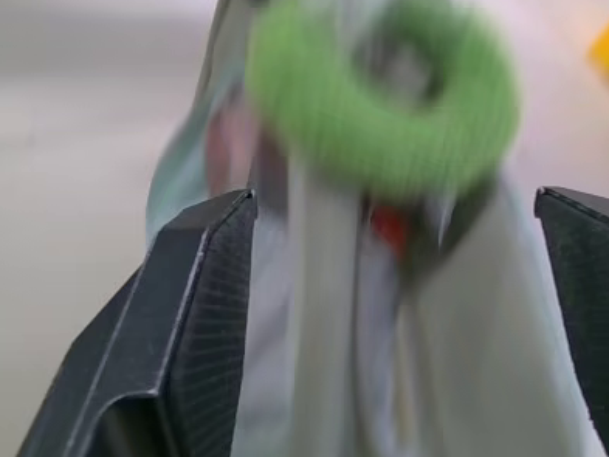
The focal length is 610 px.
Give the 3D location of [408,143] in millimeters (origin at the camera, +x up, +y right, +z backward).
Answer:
(20, 24, -138)

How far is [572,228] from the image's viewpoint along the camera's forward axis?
8.9cm

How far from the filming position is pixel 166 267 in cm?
7.3

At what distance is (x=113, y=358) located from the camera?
6.4 centimetres

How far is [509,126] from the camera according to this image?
14.9 centimetres

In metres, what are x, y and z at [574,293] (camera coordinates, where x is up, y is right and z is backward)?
(-0.010, 0.040, -0.089)

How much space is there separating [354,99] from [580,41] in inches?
17.85

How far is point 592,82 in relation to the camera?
1.561 feet

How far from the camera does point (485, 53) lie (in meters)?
0.15

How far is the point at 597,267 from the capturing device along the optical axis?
0.08m

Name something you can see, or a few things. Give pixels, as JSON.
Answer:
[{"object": "keychain", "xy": [383, 96]}]

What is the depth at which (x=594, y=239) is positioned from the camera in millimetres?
81
